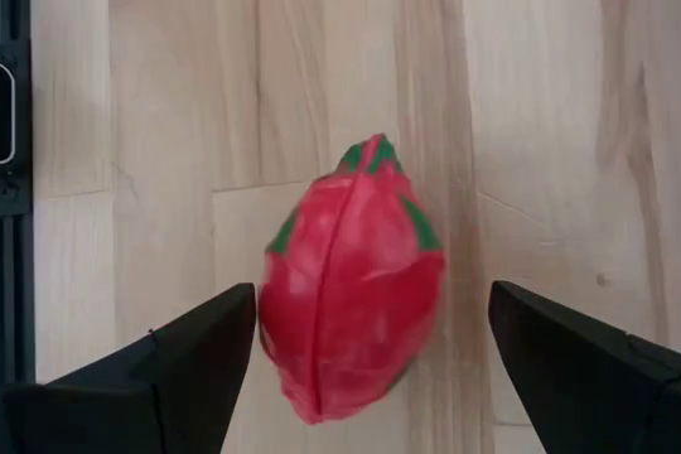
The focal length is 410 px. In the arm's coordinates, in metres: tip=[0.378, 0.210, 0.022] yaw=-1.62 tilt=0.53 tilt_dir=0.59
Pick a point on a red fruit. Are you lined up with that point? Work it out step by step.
Red fruit: at (349, 296)
Going straight down, the gripper lands at: (371, 297)
Offset right in the image: about 0.002 m
Offset up in the image: about 0.003 m
Image right, in the arm's axes = (cos(yaw), sin(yaw)) = (cos(-1.62), sin(-1.62)) = (-0.049, -0.999)
Image up, in the arm's axes = (-sin(yaw), cos(yaw)) = (0.999, -0.049)
Move = offset right * image right + offset up * image up = 0.002 * (-0.049, -0.999) + 0.003 * (0.999, -0.049) = (0.003, -0.002) m
Goal = tip + move = (0.378, 0.210) + (0.003, -0.002) = (0.381, 0.208) m
Length of the move = sqrt(0.003^2 + (-0.002)^2) = 0.004 m
Lined up (within 0.02 m)? 0.004 < 0.02, so yes
